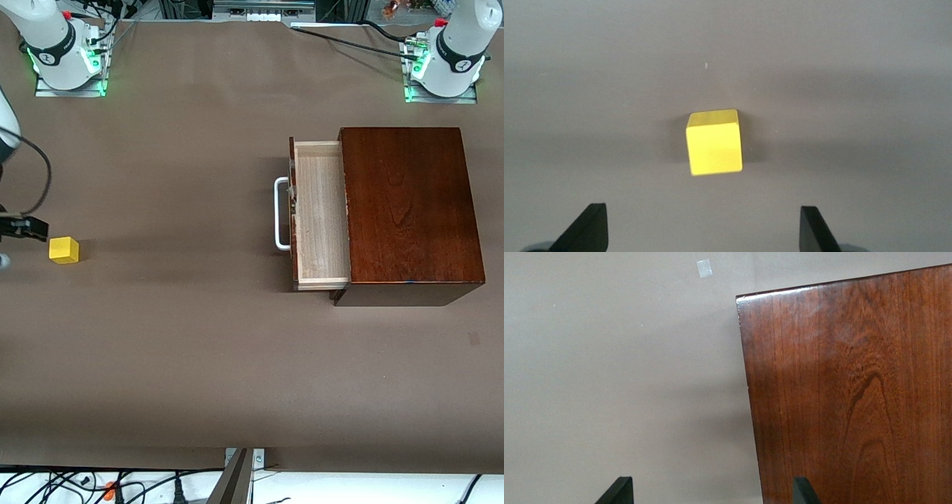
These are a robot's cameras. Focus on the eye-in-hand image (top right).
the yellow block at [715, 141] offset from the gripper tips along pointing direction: 14.7 cm
